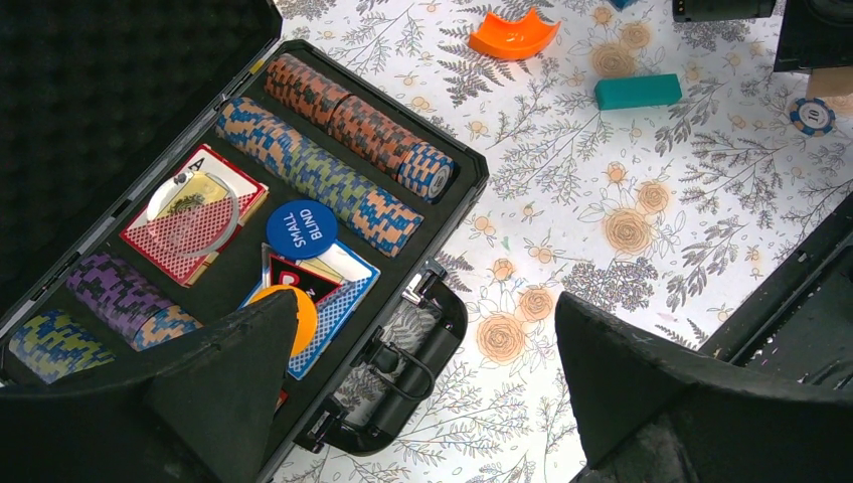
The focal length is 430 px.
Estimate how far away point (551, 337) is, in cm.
35.4
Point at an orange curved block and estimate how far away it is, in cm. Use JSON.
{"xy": [510, 40], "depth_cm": 41.1}
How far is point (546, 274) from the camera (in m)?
0.367
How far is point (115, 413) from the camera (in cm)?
6.4
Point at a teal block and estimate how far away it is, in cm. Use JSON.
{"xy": [644, 91], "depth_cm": 39.9}
